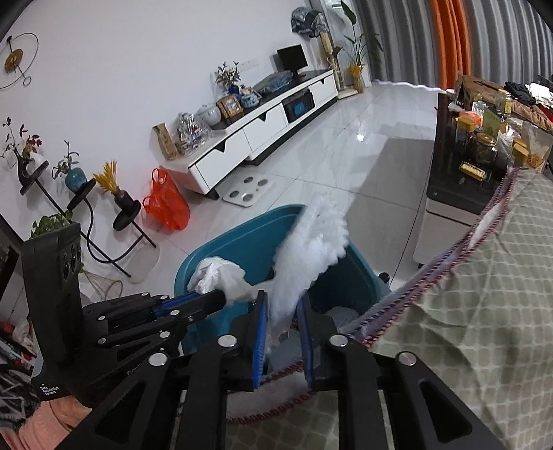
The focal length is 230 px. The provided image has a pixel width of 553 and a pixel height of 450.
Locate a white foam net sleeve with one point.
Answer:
(310, 248)

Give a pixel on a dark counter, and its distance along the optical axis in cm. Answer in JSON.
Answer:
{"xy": [464, 191], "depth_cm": 52.5}

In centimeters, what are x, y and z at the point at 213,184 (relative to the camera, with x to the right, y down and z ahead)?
(-43.3, -27.9, 150.6)

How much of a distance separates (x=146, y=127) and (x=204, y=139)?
442mm

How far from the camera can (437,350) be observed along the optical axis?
0.08 metres

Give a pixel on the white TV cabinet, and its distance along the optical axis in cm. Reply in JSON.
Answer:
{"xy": [268, 124], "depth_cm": 169.6}

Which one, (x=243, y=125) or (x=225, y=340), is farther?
(x=243, y=125)

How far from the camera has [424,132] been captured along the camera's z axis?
1482 millimetres

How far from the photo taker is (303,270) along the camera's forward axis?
0.12 m

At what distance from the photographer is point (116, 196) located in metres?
1.13

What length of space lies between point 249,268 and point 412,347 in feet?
0.90

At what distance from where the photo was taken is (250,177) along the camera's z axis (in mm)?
1668

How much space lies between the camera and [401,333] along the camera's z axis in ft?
0.32

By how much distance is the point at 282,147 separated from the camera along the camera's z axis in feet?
6.15

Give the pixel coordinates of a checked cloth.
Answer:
[506, 280]

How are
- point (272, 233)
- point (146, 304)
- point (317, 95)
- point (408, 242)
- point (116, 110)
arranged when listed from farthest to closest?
point (317, 95) → point (116, 110) → point (408, 242) → point (272, 233) → point (146, 304)

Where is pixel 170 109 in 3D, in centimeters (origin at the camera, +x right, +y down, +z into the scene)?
(-76.2, -84.4, 137.4)

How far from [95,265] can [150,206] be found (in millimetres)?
612

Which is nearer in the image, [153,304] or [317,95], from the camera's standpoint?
[153,304]

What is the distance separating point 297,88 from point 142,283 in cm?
200.4

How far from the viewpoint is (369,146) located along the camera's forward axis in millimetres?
1540

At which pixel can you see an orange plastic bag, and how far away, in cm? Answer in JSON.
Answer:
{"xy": [164, 203], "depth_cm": 137.8}
